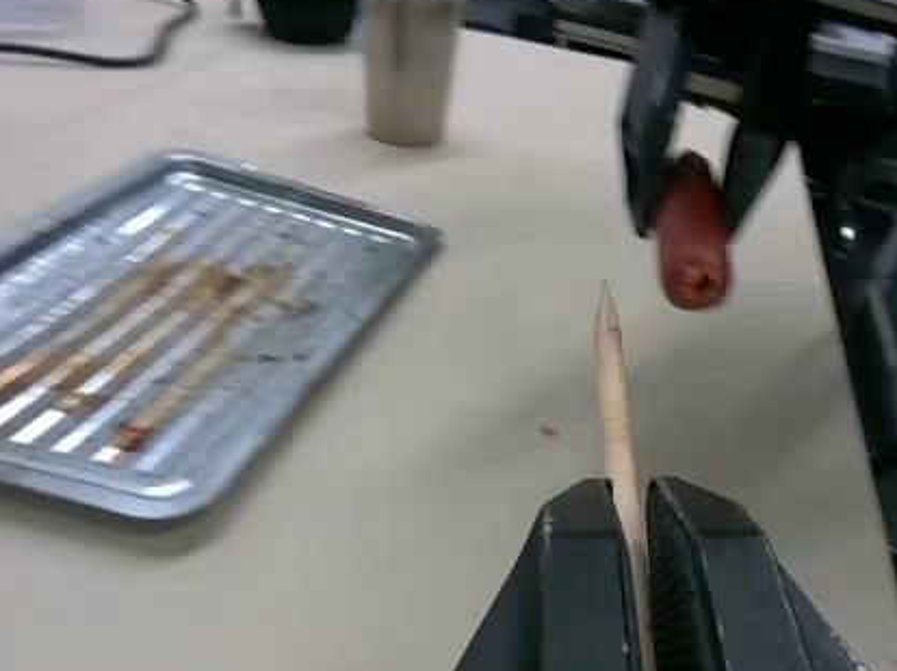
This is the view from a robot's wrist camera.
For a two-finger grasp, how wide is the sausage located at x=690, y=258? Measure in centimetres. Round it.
2
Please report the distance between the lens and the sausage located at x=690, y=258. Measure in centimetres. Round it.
21
